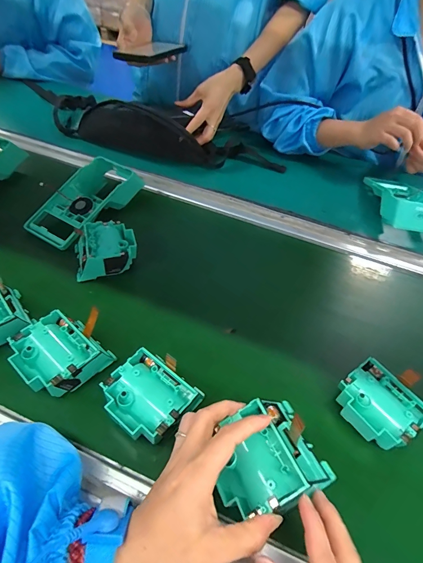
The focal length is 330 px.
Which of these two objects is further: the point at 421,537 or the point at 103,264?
the point at 103,264

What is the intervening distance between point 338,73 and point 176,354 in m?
0.63

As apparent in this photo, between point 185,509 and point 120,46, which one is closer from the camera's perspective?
point 185,509

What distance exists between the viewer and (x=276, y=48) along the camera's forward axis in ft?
2.15

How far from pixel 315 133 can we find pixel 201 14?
0.32 metres

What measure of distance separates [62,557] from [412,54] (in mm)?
890

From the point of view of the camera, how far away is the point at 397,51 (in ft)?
2.07

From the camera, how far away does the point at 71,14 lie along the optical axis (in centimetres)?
88.0

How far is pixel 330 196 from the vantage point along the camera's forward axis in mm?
636

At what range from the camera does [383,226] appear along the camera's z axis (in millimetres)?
573

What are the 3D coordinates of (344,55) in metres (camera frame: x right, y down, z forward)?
(0.252, -0.428, 0.622)

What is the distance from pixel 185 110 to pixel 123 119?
0.395 feet

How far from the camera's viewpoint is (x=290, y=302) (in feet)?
2.22

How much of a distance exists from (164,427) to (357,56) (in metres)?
0.71

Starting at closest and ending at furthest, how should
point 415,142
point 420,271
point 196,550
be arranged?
point 196,550
point 420,271
point 415,142

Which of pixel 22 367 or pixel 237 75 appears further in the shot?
pixel 237 75

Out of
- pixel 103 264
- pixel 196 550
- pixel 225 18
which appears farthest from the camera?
pixel 225 18

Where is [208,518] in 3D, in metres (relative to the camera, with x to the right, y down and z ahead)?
(-0.002, 0.157, 0.215)

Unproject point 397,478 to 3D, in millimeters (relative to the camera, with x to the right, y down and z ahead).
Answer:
(176, 186, 309)

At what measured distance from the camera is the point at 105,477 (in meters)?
0.28

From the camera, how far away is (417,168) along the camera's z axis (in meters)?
0.61

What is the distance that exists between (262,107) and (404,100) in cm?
28.8

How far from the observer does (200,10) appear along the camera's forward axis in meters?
0.63
